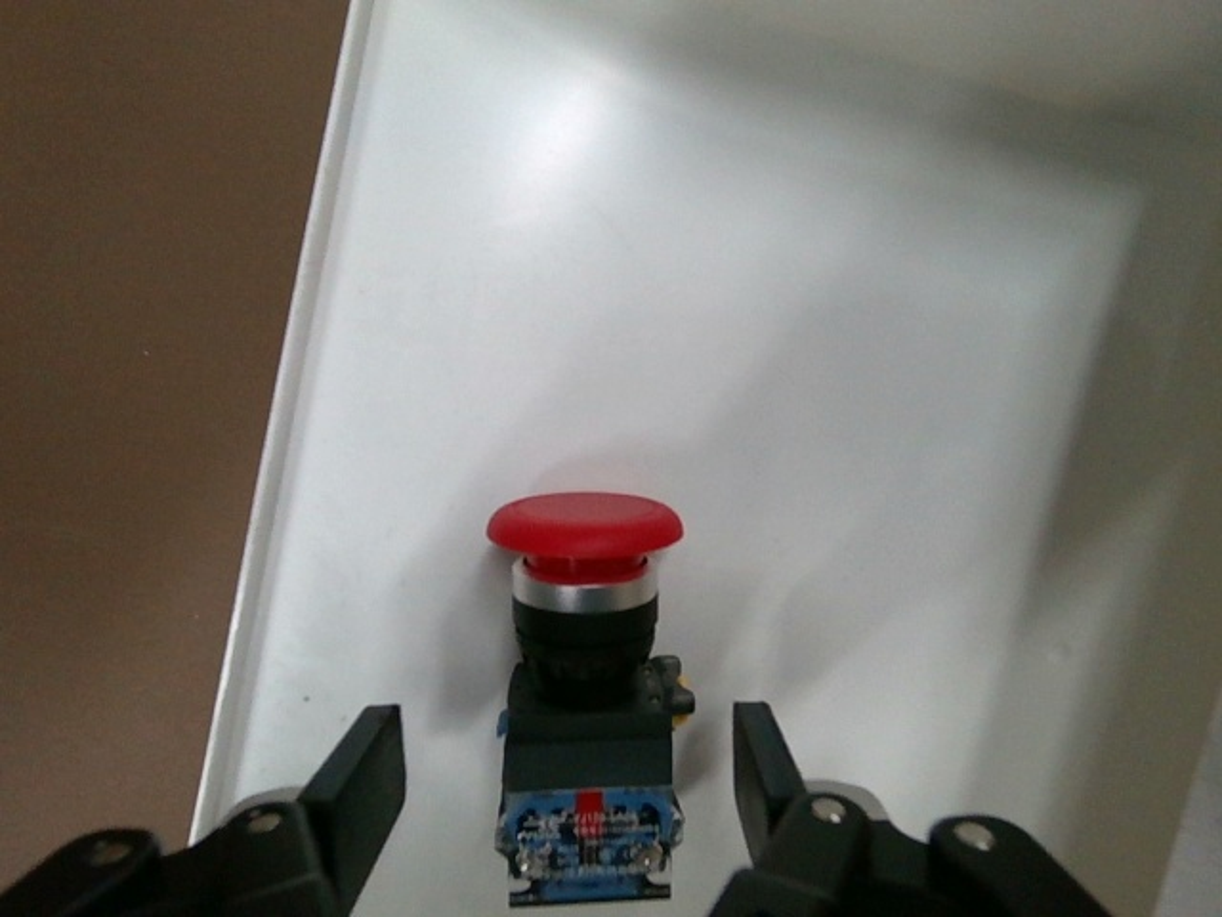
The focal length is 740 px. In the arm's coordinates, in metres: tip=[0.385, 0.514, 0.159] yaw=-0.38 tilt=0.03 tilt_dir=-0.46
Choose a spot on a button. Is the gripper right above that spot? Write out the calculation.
Button: at (583, 673)
Spot straight below the gripper: (566, 730)
Error right in the picture ≈ 0.004 m
Error up in the picture ≈ 0.021 m
Picture right, in the arm's axes = (cos(yaw), sin(yaw)) = (cos(-0.38), sin(-0.38)) = (0.929, -0.371)
Picture up, in the arm's axes = (-sin(yaw), cos(yaw)) = (0.371, 0.929)
Move = error right × picture right + error up × picture up = 0.004 × (0.929, -0.371) + 0.021 × (0.371, 0.929) = (0.012, 0.018) m
Target = tip + move = (0.385, 0.514) + (0.012, 0.018) = (0.397, 0.532) m
Distance to move = √(0.012² + 0.018²) = 0.022 m
Lined up (within 0.02 m)? 0.022 ≥ 0.02, so no
